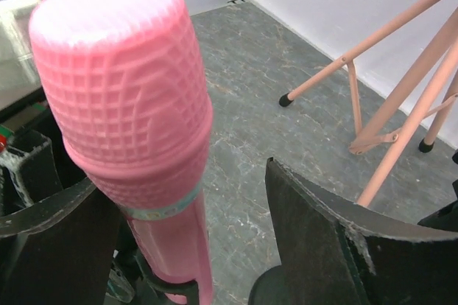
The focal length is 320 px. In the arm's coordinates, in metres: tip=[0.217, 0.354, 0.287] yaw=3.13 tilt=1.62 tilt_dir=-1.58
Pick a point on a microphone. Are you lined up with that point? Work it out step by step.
Microphone: pixel (116, 48)
Where the gripper would land, going straight down: below the picture
Offset right in the picture ≈ -0.023 m
Offset up in the picture ≈ -0.036 m (measured in the arm's xy plane; from this camera angle, the point appears above the landing spot)
Picture right, in the arm's axes = (cos(yaw), sin(yaw)) = (cos(3.13), sin(3.13)) = (-1.000, 0.012)
Picture up, in the arm's axes = (-sin(yaw), cos(yaw)) = (-0.012, -1.000)
Move = offset right × picture right + offset up × picture up = -0.023 × (-1.000, 0.012) + (-0.036) × (-0.012, -1.000) = (0.023, 0.036) m
Target = tip + move = (0.217, 0.354) + (0.023, 0.036) = (0.240, 0.390) m
Length of the move = √(0.023² + 0.036²) = 0.043 m
Lined up (within 0.02 m)? 0.043 ≥ 0.02, so no
